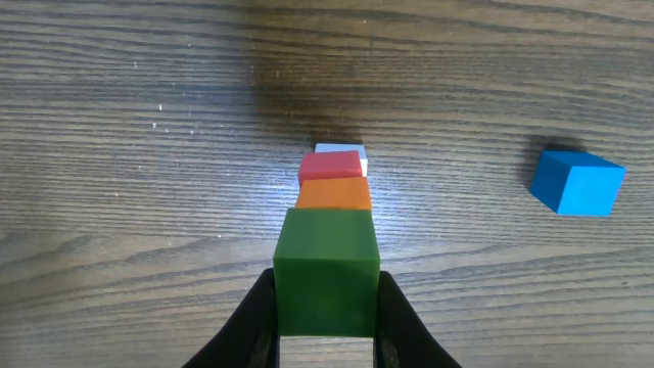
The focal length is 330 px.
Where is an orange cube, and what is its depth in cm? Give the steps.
Location: (325, 193)
Opposite edges: (301, 191), (369, 193)
Apparent size = sqrt((369 - 301)**2 + (193 - 191)**2) = 68 px
Real size ~ 2.5 cm
Depth = focal length * real size / apparent size = 330 * 2.5 / 68 = 12.1 cm
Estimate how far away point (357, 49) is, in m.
0.165
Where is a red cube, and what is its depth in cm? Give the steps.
Location: (325, 165)
Opposite edges: (299, 170), (359, 160)
Apparent size = sqrt((359 - 299)**2 + (170 - 160)**2) = 61 px
Real size ~ 2.5 cm
Depth = focal length * real size / apparent size = 330 * 2.5 / 61 = 13.5 cm
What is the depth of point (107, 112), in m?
0.180
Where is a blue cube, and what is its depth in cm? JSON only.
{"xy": [577, 179], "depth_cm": 15.8}
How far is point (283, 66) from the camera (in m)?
0.169
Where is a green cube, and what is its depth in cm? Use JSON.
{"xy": [325, 260], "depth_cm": 8.1}
